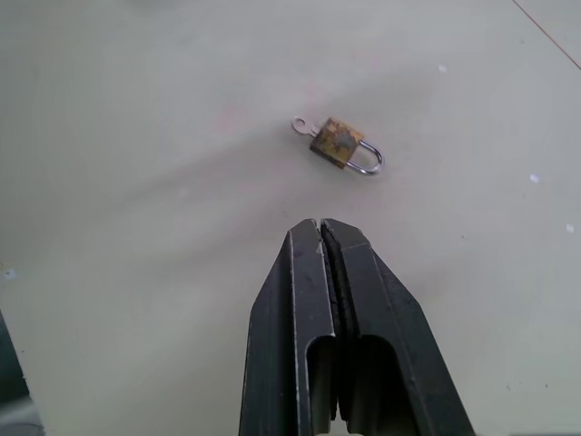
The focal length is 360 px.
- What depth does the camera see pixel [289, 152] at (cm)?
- About 20 centimeters.
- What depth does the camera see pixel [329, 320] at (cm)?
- About 6 centimeters.
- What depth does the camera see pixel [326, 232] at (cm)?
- About 8 centimeters.
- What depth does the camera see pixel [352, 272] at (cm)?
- About 7 centimeters.
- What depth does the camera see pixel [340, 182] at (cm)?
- About 20 centimeters.
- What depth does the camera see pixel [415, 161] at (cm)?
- About 21 centimeters.
